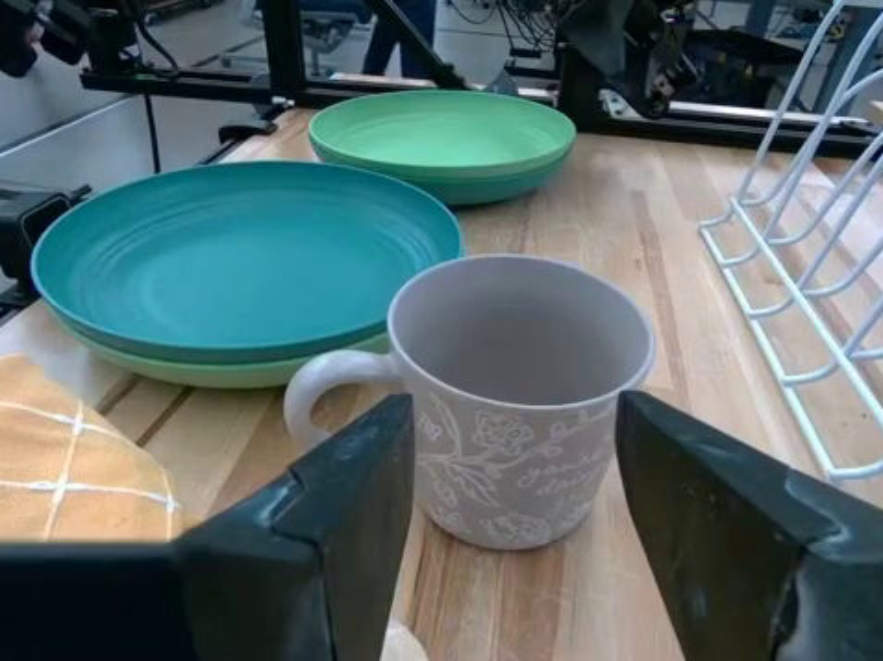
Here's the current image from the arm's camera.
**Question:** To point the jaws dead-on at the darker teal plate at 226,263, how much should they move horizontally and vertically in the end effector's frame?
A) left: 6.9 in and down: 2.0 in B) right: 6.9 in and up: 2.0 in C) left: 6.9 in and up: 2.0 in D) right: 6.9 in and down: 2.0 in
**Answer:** A) left: 6.9 in and down: 2.0 in

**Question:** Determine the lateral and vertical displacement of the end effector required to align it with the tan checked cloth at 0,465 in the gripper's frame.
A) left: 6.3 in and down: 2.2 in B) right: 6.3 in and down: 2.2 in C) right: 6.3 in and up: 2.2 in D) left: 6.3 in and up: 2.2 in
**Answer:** A) left: 6.3 in and down: 2.2 in

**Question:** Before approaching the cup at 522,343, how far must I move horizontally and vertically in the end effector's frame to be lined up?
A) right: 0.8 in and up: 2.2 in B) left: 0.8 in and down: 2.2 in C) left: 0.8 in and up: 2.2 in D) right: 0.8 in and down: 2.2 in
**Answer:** D) right: 0.8 in and down: 2.2 in

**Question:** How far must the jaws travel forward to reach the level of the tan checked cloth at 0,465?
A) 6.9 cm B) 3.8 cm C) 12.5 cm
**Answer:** A) 6.9 cm

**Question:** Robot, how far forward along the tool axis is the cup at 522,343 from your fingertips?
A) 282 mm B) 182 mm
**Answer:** B) 182 mm

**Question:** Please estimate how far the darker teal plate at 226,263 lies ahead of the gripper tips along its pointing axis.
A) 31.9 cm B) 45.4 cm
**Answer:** A) 31.9 cm

